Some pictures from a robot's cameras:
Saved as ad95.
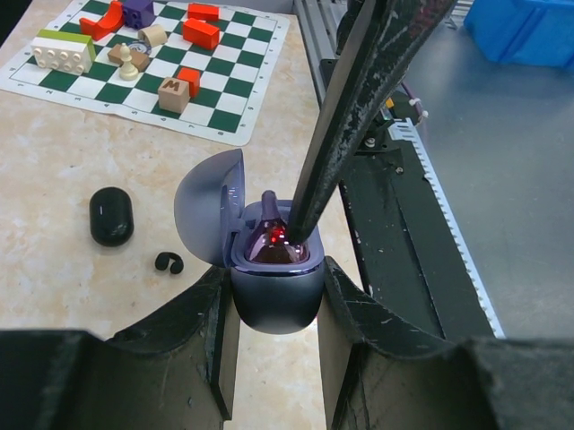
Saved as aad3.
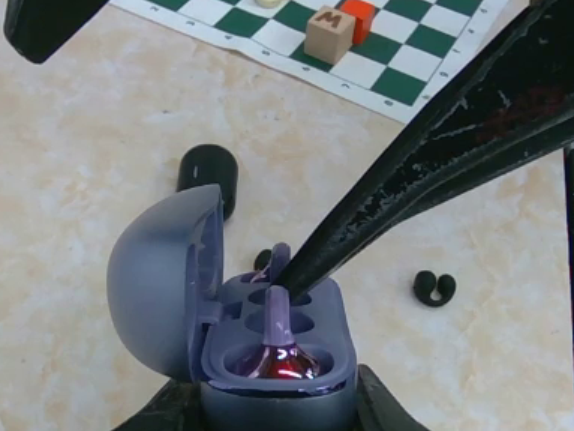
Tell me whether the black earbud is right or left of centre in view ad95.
left
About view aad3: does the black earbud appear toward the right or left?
right
